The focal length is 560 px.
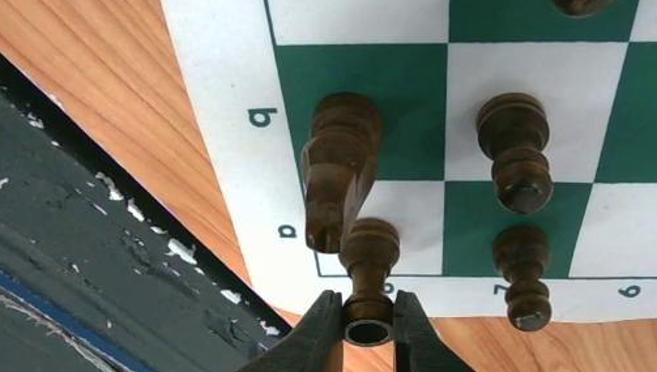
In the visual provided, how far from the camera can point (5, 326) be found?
0.205 meters

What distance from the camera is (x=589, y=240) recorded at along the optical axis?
147mm

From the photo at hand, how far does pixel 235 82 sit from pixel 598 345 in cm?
14.5

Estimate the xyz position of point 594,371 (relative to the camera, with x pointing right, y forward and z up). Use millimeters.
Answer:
(97, 189, -67)

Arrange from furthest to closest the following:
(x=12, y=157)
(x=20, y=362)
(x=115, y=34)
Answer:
(x=20, y=362), (x=12, y=157), (x=115, y=34)

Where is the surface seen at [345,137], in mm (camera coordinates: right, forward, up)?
(4, 117, 10)

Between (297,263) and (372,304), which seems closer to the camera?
(372,304)

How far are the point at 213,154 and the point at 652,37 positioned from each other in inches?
4.05

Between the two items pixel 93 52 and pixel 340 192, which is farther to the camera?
pixel 93 52

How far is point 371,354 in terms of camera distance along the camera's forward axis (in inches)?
7.77

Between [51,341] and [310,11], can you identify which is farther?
[51,341]

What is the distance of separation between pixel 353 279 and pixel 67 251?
9.3 cm

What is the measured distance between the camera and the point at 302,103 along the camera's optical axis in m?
0.132

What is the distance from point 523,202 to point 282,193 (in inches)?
2.59

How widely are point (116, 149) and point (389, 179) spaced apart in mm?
69

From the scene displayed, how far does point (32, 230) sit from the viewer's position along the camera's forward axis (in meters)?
0.175

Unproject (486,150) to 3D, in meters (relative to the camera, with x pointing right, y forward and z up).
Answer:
(0.035, 0.123, 0.008)

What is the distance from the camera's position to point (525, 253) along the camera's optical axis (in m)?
0.144

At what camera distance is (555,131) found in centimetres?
12.7

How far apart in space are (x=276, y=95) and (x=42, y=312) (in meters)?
0.124

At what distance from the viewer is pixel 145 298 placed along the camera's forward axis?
0.627 feet

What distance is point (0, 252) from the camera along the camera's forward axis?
18.3 centimetres

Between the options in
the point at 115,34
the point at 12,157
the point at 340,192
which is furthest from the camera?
the point at 12,157
